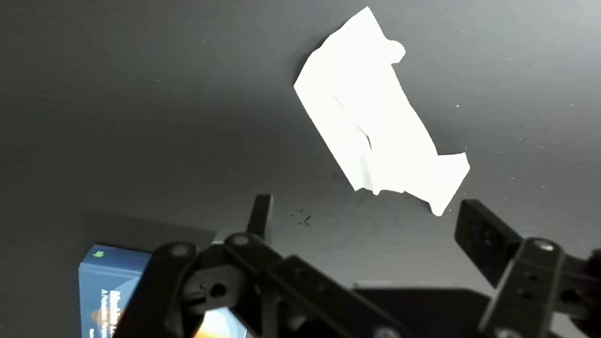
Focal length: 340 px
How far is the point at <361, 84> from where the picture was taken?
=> About 404 millimeters.
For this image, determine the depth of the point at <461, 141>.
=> 445 millimeters.
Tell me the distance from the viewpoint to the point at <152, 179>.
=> It's about 456 millimeters away.
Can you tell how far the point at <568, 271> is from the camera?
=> Looks like 111 millimeters.
